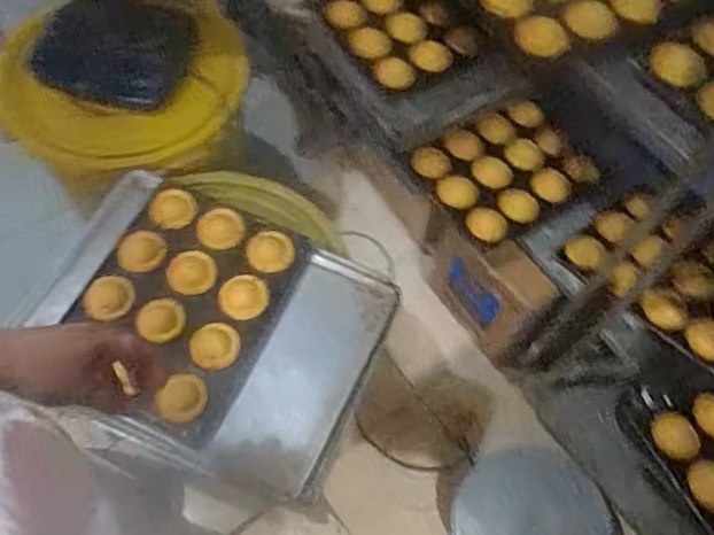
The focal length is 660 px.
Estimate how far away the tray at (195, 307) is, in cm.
92.3
